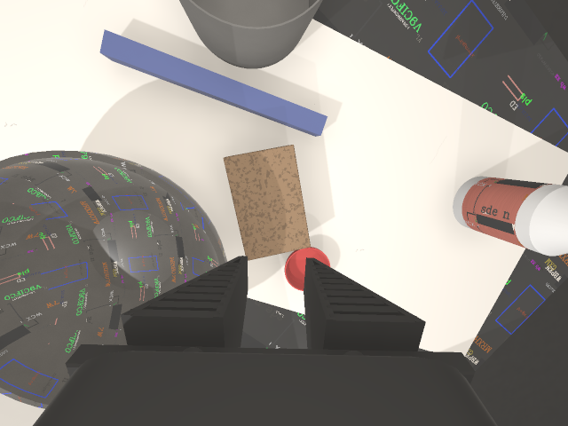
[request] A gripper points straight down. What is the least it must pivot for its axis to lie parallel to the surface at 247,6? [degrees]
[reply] 90 degrees
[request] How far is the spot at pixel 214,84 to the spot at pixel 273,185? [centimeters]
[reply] 10.6 centimetres
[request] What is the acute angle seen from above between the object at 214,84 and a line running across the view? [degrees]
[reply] 19 degrees
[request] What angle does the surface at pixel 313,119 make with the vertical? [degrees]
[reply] 90 degrees
